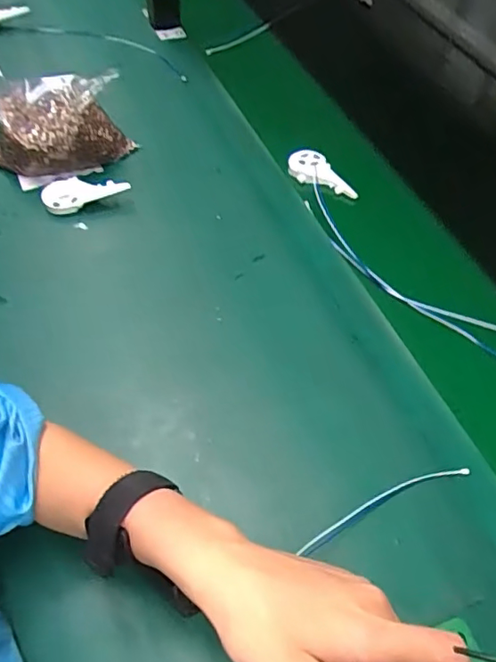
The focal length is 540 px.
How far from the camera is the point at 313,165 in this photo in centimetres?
66.4

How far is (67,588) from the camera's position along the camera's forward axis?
1.233 ft

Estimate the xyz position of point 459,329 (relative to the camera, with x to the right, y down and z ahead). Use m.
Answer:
(0.205, -0.001, 0.526)

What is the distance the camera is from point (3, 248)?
0.587m

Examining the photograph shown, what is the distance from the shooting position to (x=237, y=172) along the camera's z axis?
664 millimetres

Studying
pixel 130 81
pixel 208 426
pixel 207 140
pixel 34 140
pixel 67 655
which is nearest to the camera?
pixel 67 655

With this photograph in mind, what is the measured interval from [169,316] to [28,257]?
18.0 cm

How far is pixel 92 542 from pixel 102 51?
847 mm

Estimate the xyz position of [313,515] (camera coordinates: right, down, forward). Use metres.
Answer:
(0.050, 0.141, 0.408)

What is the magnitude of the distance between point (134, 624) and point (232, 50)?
2.625 ft

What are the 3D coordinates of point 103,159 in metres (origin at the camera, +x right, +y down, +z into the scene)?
(-0.175, -0.208, 0.666)

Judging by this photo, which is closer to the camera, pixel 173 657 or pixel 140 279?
pixel 173 657

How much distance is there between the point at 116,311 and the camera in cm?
53.9

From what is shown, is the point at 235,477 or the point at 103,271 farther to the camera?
the point at 103,271

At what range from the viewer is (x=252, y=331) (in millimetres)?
515

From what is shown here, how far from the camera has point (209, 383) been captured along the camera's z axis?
481 mm

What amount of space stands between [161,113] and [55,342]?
1.256ft

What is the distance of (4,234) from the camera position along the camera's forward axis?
1.949 ft

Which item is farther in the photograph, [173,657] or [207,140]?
[207,140]

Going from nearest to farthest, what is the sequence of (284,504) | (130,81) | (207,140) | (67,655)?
(67,655) < (284,504) < (207,140) < (130,81)

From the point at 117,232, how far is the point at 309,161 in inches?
9.66

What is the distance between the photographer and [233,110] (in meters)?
0.770

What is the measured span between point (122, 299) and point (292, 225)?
0.654 feet
